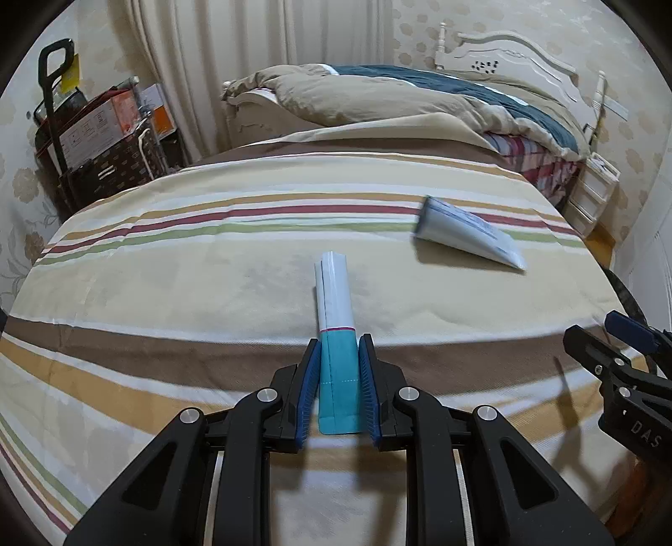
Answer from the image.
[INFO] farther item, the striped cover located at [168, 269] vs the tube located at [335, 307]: The striped cover
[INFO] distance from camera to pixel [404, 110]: 0.341 m
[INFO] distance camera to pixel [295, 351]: 0.128 m
